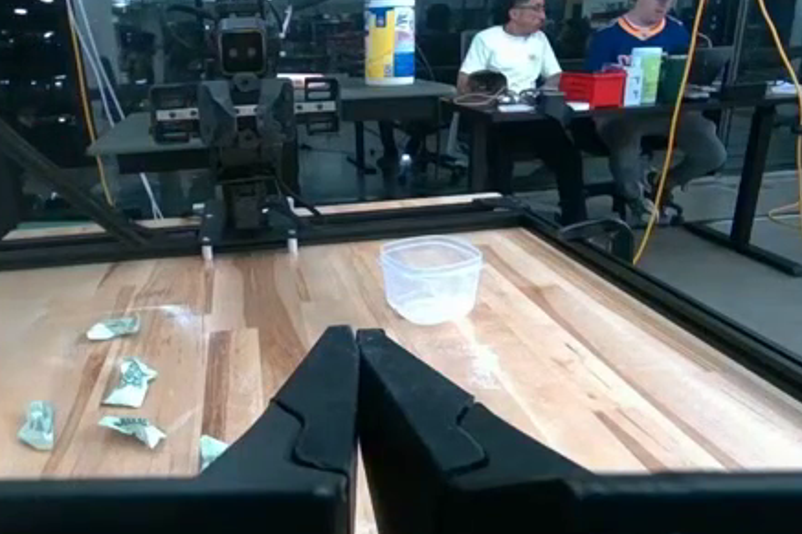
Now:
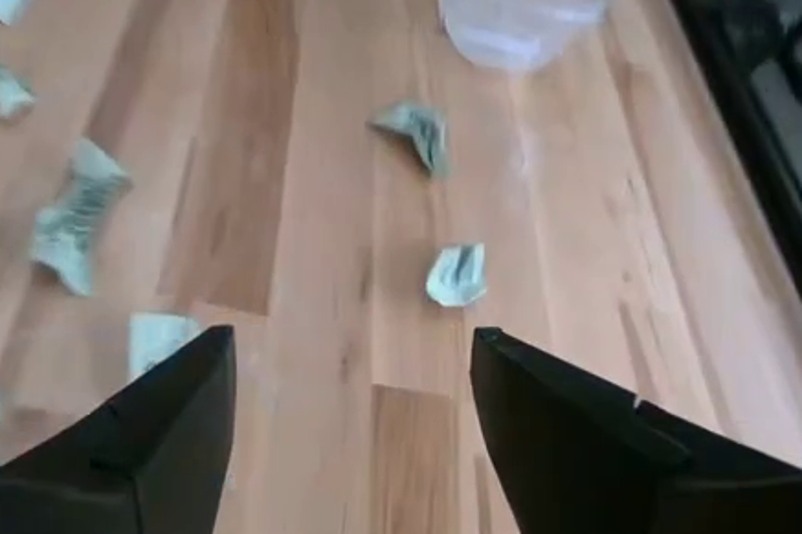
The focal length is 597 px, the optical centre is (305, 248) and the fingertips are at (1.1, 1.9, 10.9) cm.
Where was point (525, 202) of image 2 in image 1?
[496, 381]
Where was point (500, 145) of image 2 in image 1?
[464, 360]
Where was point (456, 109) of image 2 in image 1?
[427, 352]
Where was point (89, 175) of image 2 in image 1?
[211, 454]
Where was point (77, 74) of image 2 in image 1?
[186, 415]
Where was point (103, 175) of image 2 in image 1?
[219, 450]
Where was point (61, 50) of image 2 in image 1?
[173, 407]
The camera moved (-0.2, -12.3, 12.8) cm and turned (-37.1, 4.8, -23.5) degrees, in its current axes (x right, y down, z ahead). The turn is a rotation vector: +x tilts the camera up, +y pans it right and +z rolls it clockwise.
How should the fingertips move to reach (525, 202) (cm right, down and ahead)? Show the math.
In image 1: (496, 381)
Lens distortion: small
Corrected for the turn = (496, 381) rotated by (37.1, -4.8, 23.5) degrees = (459, 48)
Parallax in y = 48 - 202 = -154 px
Pixels from centre = 48 - 248 = -200 px
Depth = (focal length * move down - pixels from centre * move ahead) / parallax = (597 * (-12.3) - (-200) * 12.8) / (-154) = (-7343.1 - (-2560)) / (-154) = -4783.1 / (-154) = 31.1 cm
Right of the camera = (x - centre x) * depth / focal length = (525 - 305) * 31.1 / 597 = 11.5 cm
Down from the camera = (y - centre y) * depth / focal length = (202 - 248) * 31.1 / 597 = -2.4 cm
Offset = (right, down, depth) - fingertips = (11.5, -2.4, 31.1) - (1.1, 1.9, 10.9) = (10.4, -4.3, 20.2) cm
Between the fingers? no
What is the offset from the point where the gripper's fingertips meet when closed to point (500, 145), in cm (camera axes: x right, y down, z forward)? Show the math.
In image 1: (464, 360)
Lens distortion: small
Corrected for the turn = (464, 360) rotated by (37.1, -4.8, 23.5) degrees = (442, 15)
Parallax in y = 15 - 145 = -130 px
Pixels from centre = 15 - 248 = -233 px
Depth = (focal length * move down - pixels from centre * move ahead) / parallax = (597 * (-12.3) - (-233) * 12.8) / (-130) = (-7343.1 - (-2982.4)) / (-130) = -4360.7 / (-130) = 33.5 cm
Right of the camera = (x - centre x) * depth / focal length = (500 - 305) * 33.5 / 597 = 10.9 cm
Down from the camera = (y - centre y) * depth / focal length = (145 - 248) * 33.5 / 597 = -5.8 cm
Offset = (right, down, depth) - fingertips = (10.9, -5.8, 33.5) - (1.1, 1.9, 10.9) = (9.8, -7.7, 22.6) cm
Between the fingers? no
